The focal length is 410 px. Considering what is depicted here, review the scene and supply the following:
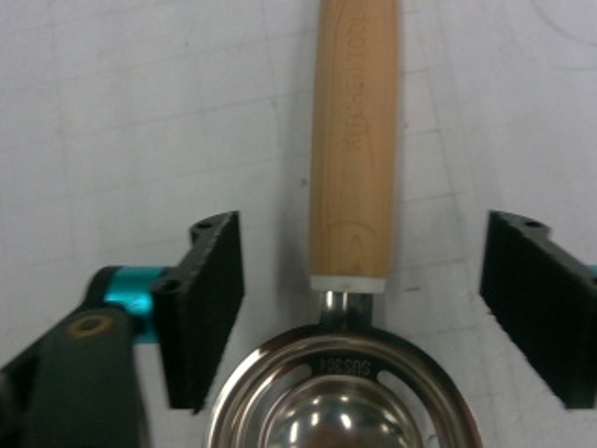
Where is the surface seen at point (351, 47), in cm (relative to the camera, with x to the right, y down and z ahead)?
(1.4, -4.6, 10.5)

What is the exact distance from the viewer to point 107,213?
0.13 meters

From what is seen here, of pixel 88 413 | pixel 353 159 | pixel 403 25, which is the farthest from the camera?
pixel 403 25

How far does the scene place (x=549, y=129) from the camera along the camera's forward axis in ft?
0.38

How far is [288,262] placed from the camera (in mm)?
122

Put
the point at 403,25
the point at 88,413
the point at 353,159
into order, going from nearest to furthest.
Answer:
the point at 88,413 → the point at 353,159 → the point at 403,25

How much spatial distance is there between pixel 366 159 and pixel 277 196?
0.03m

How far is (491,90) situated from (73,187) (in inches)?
5.28

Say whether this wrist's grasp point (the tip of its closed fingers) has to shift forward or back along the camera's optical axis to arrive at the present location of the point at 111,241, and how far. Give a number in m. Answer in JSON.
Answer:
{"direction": "forward", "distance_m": 0.019}

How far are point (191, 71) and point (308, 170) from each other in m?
0.05

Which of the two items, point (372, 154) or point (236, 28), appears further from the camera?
point (236, 28)

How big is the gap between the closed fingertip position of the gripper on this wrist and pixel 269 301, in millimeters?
31

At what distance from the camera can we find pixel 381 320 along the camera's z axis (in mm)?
117

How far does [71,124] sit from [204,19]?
0.181 ft

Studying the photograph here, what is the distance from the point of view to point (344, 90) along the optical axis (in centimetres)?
10.4

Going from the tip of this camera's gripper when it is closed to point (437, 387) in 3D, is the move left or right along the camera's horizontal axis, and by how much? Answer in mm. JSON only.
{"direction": "right", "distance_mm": 20}

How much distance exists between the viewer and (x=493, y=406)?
11.1 cm

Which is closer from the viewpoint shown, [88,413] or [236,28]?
[88,413]

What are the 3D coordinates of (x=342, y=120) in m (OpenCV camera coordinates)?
(0.011, -0.026, 0.103)

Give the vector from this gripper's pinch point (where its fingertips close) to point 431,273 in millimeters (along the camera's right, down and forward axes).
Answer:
(24, 8, 5)

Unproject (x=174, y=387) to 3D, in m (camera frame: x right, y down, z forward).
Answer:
(-0.021, 0.028, 0.070)

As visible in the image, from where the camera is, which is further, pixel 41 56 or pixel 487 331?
pixel 41 56

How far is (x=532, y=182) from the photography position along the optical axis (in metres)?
0.12

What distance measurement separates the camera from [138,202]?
13.0cm

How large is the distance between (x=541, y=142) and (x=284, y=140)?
7.7 centimetres

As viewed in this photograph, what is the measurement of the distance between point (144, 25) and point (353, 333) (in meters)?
0.12

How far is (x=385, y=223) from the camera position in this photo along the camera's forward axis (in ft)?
0.33
